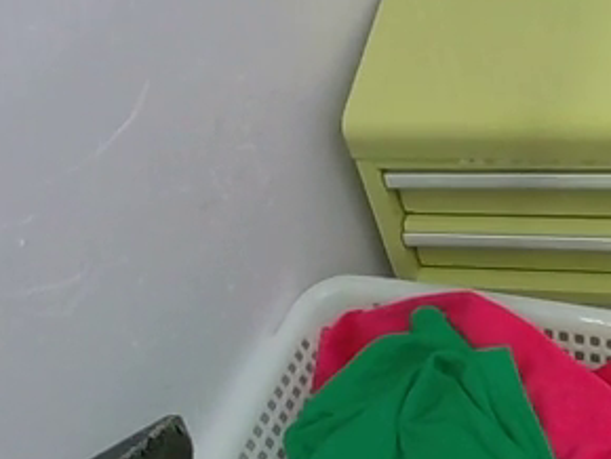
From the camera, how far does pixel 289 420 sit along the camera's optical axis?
0.559 meters

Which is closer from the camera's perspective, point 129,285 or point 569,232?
point 129,285

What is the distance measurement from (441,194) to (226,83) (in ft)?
0.593

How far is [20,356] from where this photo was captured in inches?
15.56

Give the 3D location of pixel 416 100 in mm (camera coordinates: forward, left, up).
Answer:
(558, -74, 85)

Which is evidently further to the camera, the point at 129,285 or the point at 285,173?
the point at 285,173

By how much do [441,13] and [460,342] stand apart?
24.0 cm

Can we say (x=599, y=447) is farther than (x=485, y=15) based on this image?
No

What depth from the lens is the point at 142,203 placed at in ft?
1.486

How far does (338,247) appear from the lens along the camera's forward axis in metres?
0.632

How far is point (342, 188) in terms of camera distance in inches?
24.53

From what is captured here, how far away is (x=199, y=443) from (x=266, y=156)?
182mm

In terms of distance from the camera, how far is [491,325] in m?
0.510

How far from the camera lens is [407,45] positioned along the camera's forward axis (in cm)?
58.9

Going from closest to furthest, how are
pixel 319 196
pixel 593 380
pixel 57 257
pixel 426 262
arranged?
pixel 57 257 < pixel 593 380 < pixel 319 196 < pixel 426 262

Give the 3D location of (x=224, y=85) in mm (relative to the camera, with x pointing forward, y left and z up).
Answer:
(499, 44, 80)

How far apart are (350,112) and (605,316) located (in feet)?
0.708

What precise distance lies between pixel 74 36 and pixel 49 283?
11.1 centimetres

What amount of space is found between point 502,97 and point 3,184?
0.302 m

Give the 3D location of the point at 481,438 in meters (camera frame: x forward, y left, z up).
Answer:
(0.444, -0.097, -0.116)

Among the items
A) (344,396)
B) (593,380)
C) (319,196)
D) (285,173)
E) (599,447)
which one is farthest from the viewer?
(319,196)

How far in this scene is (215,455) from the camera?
51.2cm

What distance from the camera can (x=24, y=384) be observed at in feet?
1.308
